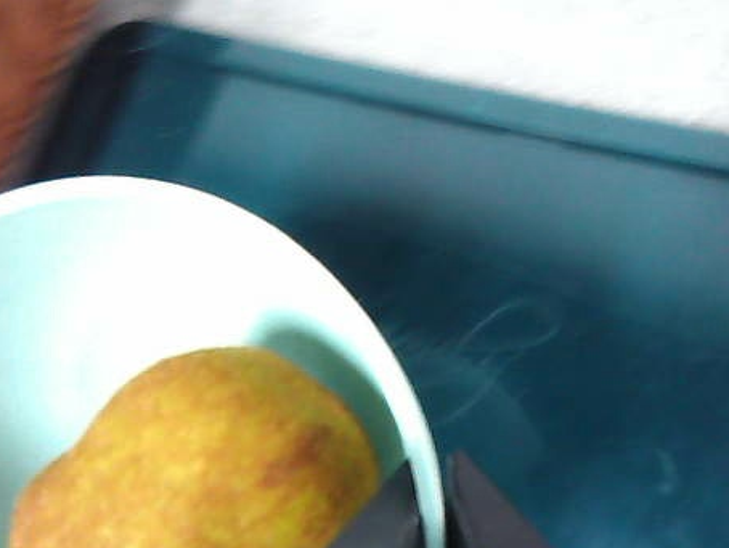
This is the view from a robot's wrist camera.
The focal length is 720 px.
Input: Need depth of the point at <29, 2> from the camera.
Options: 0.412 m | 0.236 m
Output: 0.236 m
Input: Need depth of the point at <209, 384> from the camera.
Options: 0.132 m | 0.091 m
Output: 0.132 m
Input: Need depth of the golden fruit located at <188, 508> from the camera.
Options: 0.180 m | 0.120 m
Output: 0.120 m
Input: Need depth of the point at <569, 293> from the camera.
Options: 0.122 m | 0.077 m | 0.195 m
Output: 0.195 m
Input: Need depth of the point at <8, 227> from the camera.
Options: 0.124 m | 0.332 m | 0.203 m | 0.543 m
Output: 0.124 m
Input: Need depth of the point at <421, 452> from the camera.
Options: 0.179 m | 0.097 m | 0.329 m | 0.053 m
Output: 0.097 m
